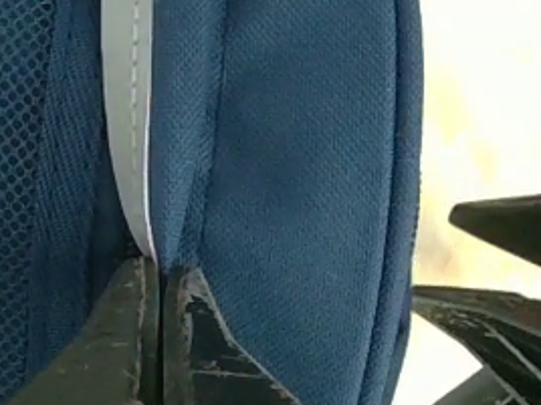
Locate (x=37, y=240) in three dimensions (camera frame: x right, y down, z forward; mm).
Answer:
(-45, 7, 164)

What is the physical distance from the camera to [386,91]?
178 mm

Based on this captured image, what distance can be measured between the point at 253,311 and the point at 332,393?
0.022 meters

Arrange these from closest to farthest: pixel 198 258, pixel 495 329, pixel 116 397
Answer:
1. pixel 116 397
2. pixel 198 258
3. pixel 495 329

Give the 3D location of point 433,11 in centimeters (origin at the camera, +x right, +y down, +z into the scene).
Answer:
(7.6, -9.2, 42.7)

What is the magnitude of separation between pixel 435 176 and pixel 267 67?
27.3 cm

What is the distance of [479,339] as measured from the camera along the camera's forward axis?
0.358 metres

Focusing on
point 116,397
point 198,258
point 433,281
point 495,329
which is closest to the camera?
point 116,397

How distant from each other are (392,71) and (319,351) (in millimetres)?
58

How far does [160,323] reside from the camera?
0.115 metres

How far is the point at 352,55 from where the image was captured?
0.580 feet

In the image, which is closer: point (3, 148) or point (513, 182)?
point (3, 148)

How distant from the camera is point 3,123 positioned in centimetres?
16.4

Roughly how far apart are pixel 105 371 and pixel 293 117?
89mm

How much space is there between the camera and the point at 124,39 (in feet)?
0.514

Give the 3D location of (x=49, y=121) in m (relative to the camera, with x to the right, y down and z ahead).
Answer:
(-0.043, -0.016, 0.165)

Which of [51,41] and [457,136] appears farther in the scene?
[457,136]

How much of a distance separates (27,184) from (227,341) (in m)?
0.074

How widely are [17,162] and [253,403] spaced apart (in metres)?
0.094

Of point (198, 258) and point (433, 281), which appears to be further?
point (433, 281)

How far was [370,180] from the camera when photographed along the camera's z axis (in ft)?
0.575

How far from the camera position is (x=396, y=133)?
18.2 centimetres

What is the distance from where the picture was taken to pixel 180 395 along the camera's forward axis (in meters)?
0.090
